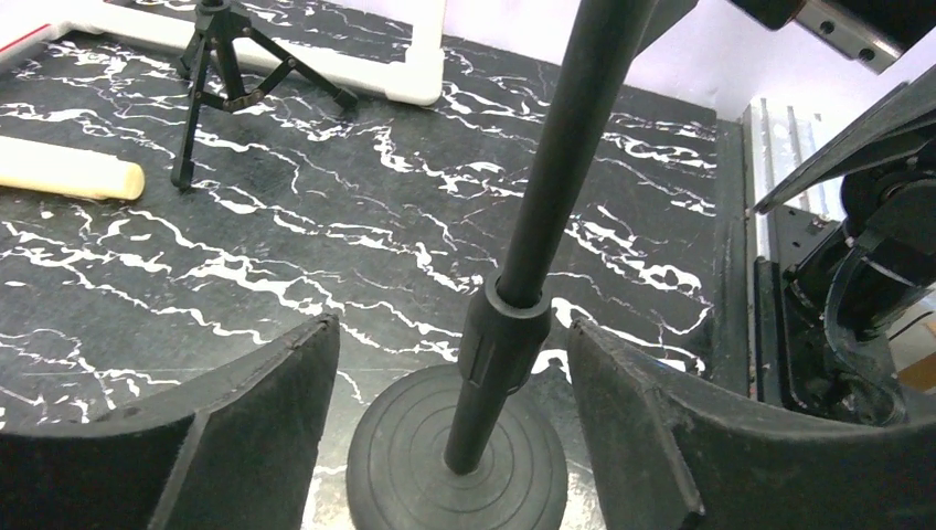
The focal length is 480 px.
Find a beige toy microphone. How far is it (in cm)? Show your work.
Position in the image: (66, 171)
Endpoints: (66, 196), (74, 148)
Size in pixels = √((74 − 66)² + (196 − 148)²) = 49 px
Real size ≈ 3.3 cm
Distance from the camera = focal length × real size / size in pixels = 480 × 3.3 / 49 = 32.3 cm
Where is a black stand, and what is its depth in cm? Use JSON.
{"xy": [549, 188], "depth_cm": 10.0}
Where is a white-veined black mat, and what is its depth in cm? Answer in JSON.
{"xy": [683, 220], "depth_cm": 38.9}
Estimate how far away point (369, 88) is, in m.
0.445
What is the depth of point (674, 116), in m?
0.495
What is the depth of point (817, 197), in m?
0.424
